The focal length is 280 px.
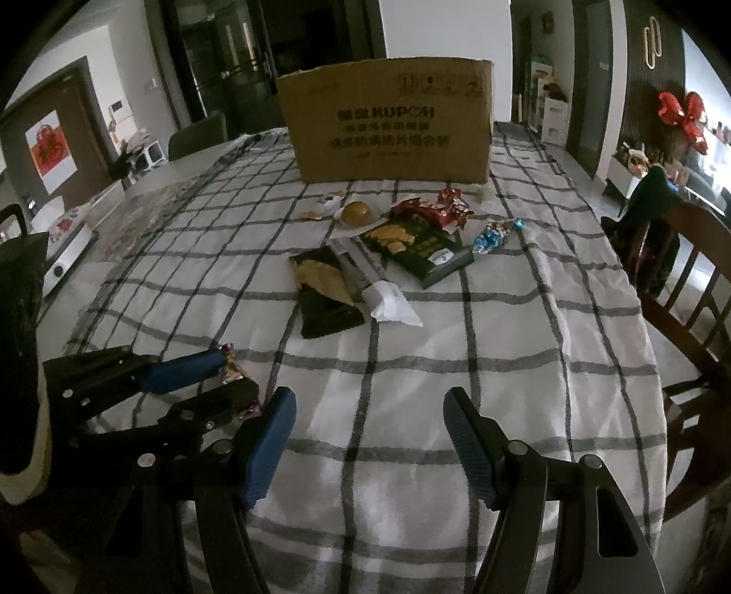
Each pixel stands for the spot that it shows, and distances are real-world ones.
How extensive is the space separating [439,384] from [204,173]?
25.68 inches

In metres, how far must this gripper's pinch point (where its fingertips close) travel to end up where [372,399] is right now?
0.026

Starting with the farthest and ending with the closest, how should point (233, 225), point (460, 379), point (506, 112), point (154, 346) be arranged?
point (506, 112) → point (233, 225) → point (154, 346) → point (460, 379)

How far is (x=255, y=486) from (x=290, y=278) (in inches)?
7.17

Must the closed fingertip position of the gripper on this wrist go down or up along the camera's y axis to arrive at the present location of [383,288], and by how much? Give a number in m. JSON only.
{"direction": "up", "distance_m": 0.054}

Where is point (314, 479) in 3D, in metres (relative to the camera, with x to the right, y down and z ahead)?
(-0.028, 0.084, 0.124)

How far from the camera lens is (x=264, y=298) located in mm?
215

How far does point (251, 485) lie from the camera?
0.200 feet

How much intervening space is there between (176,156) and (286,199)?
3.202 ft

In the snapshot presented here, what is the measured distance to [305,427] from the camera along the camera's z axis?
143 mm

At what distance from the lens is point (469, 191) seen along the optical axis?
11.16 inches

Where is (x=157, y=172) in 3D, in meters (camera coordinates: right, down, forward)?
(-0.841, -0.566, 0.771)

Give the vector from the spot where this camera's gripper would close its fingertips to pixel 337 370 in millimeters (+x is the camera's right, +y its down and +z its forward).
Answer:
(-21, -3, 37)

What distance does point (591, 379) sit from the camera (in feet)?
0.443

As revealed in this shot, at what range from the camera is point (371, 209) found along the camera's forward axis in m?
0.274

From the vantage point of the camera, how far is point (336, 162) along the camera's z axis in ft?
1.008

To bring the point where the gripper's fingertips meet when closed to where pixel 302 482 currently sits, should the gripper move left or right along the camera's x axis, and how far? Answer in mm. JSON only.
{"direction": "left", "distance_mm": 36}

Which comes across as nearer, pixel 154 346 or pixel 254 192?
pixel 154 346

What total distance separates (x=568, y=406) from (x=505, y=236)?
15.8 centimetres

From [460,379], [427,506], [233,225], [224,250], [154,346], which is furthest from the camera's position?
[233,225]

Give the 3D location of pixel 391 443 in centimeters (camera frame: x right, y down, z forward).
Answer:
(1.1, 6.7, 13.5)

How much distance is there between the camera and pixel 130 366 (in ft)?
0.379

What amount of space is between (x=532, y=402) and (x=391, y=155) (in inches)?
11.23

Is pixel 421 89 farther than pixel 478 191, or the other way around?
pixel 478 191

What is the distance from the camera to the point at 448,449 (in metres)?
0.129

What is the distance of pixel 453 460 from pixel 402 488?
0.029 meters

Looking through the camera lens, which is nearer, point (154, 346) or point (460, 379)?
point (460, 379)
